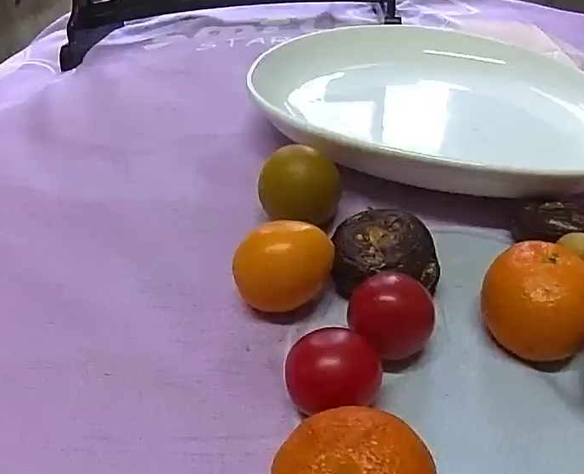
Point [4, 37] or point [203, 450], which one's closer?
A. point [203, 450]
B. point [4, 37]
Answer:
A
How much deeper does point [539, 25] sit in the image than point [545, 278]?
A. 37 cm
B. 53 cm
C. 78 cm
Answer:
A
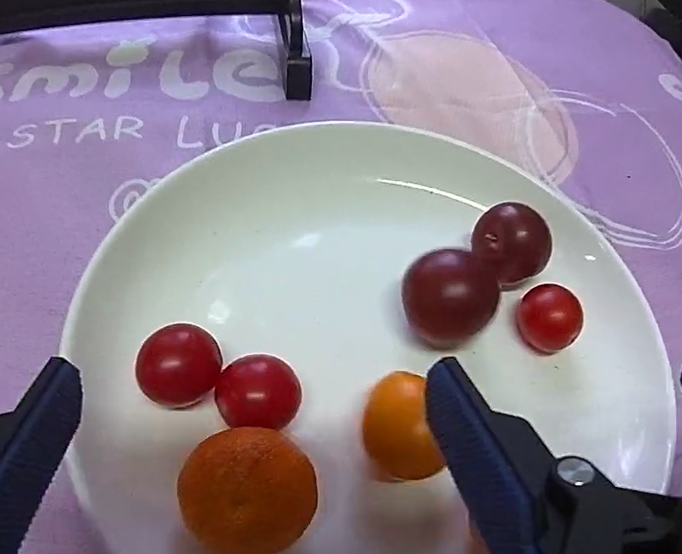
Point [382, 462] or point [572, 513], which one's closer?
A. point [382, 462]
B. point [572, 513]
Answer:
B
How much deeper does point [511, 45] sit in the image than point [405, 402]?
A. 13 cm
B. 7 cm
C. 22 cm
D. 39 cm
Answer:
C
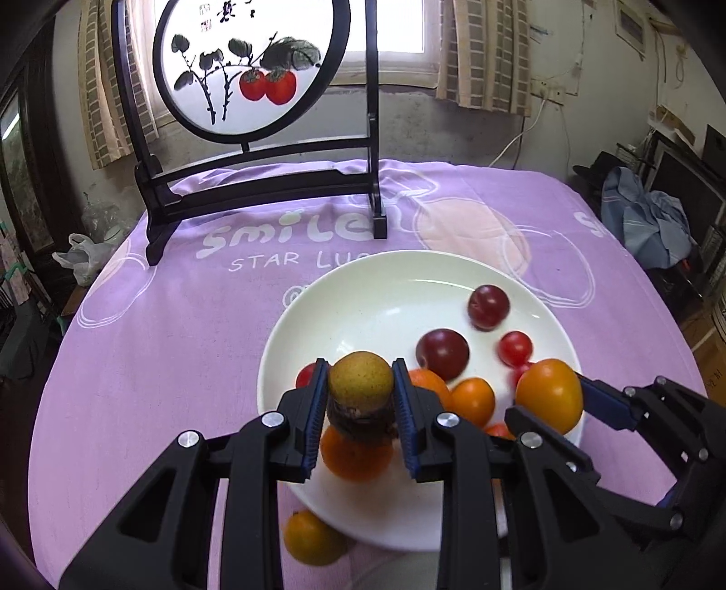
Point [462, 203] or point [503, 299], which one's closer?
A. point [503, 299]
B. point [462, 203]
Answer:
A
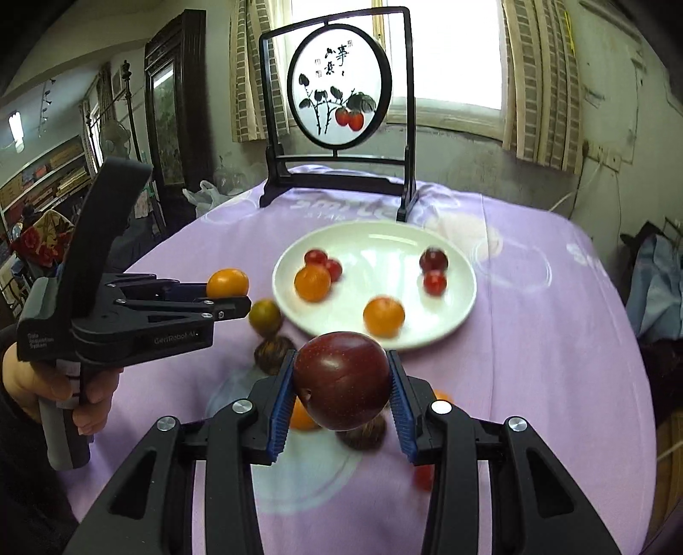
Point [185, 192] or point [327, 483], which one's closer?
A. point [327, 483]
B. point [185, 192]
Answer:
A
